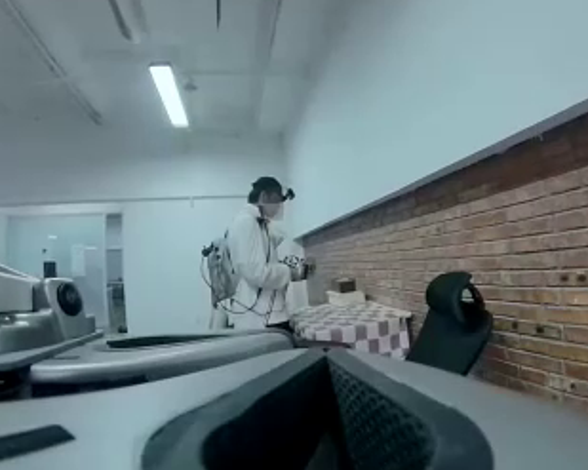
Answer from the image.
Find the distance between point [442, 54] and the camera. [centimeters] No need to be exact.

about 93cm

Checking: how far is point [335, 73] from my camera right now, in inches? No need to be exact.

about 82in

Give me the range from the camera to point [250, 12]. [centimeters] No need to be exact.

about 211cm

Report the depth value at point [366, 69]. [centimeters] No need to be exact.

about 158cm

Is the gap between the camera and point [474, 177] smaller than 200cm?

yes

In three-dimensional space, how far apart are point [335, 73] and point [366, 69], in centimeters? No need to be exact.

about 58cm

